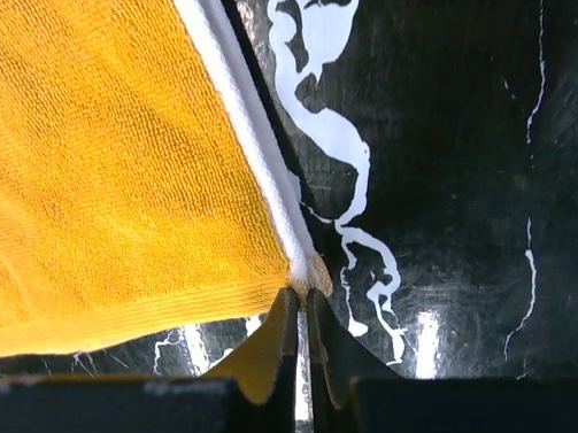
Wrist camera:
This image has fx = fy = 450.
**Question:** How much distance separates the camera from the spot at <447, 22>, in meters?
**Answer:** Around 0.106 m.

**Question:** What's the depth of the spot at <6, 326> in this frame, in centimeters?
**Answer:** I'd say 20.3 cm.

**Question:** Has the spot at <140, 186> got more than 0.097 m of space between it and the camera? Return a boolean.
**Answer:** True

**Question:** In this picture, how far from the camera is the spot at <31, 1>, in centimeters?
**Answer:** Approximately 13.2 cm.

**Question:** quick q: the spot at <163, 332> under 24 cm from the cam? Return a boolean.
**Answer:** True

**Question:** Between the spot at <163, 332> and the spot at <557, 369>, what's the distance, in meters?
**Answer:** 0.149 m

